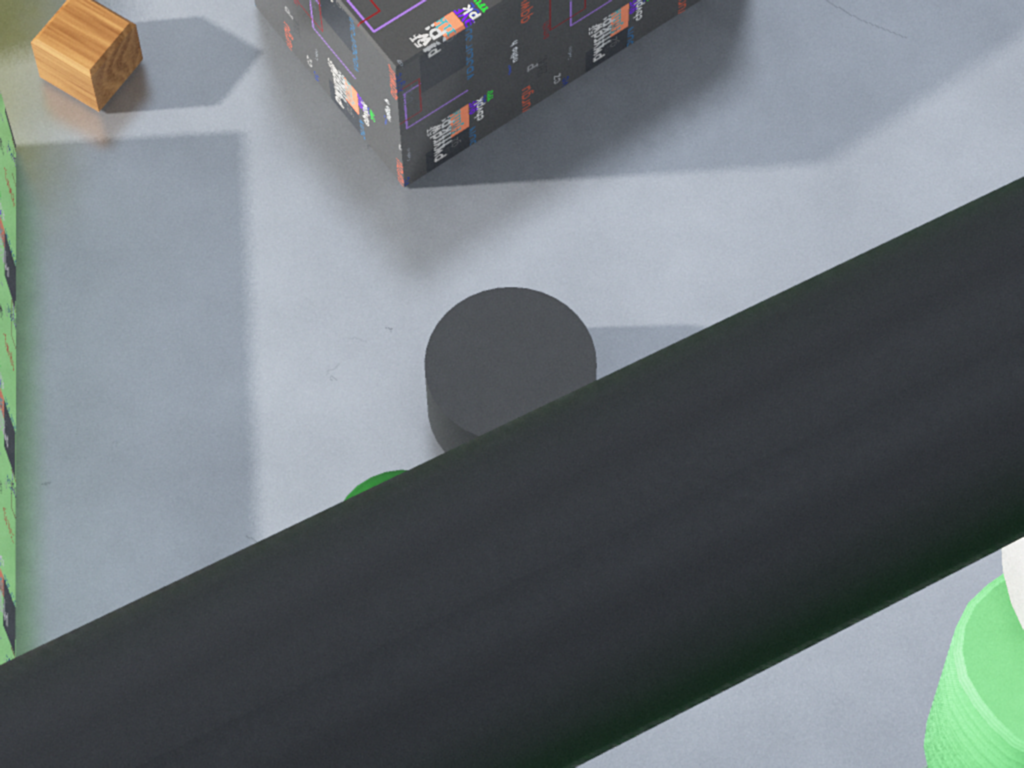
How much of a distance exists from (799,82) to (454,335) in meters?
0.142

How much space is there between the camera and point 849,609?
16.70 inches

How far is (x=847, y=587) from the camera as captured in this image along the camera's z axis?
16.55 inches

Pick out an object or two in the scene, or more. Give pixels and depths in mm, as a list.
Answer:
- cube (87,51): 952 mm

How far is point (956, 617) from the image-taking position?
2.938 feet

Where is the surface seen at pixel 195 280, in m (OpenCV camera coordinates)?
(-0.091, -0.030, 0.943)

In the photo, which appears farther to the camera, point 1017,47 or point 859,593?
point 1017,47

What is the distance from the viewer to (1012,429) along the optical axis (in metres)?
0.422

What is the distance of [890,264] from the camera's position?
0.432 meters

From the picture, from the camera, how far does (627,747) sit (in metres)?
0.880

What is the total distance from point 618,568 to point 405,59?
0.506 m

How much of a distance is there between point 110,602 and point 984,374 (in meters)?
0.511

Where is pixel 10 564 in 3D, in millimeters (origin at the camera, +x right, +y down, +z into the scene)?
(-136, 49, 893)

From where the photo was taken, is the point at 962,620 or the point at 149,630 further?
the point at 962,620

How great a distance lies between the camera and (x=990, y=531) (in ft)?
1.409

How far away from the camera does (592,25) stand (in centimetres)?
95.0

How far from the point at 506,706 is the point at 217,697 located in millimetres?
36

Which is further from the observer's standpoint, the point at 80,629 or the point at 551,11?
the point at 551,11
